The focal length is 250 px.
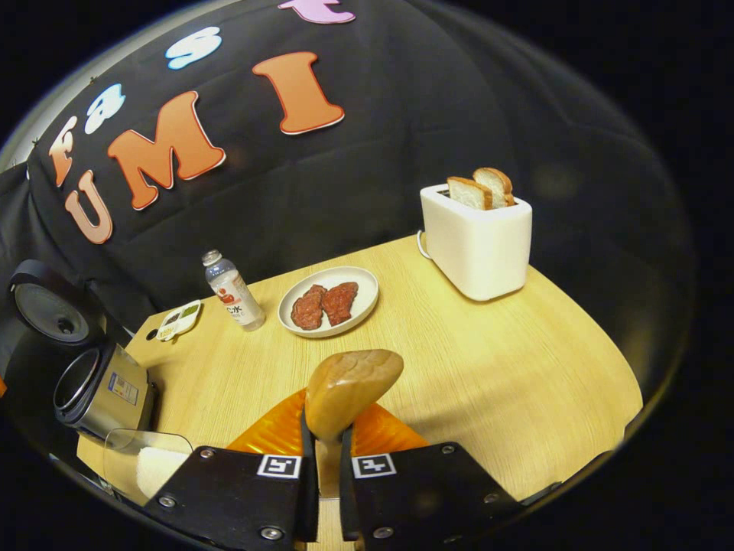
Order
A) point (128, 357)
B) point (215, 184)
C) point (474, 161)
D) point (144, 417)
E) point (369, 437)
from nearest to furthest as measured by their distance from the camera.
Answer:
point (369, 437)
point (144, 417)
point (128, 357)
point (215, 184)
point (474, 161)

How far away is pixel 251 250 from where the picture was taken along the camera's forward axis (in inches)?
24.19

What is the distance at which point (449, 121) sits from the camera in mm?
492

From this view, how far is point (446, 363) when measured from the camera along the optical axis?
11.10 inches

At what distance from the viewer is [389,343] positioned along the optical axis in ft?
1.111

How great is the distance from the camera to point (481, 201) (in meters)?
0.291

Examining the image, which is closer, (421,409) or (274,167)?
(421,409)

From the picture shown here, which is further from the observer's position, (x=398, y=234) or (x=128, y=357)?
(x=398, y=234)

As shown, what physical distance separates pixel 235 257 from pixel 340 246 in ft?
0.983

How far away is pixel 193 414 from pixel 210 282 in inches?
10.80

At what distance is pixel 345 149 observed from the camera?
510 millimetres

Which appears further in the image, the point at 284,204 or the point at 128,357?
the point at 284,204

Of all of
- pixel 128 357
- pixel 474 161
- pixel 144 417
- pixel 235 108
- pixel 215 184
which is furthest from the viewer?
pixel 474 161

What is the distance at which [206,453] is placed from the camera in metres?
0.050

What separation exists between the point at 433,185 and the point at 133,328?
3.815 ft

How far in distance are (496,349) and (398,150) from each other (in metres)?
0.520

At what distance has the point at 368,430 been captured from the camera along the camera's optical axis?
0.091 metres

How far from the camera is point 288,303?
1.547 feet

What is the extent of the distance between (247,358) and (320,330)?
0.508 feet

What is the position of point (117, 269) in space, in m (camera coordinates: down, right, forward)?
(-0.031, -0.882, 0.535)

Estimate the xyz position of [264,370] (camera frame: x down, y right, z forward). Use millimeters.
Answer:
(174, -160, 343)

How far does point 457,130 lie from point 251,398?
78.9cm

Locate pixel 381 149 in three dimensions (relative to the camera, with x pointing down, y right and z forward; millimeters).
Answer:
(-341, 47, 522)
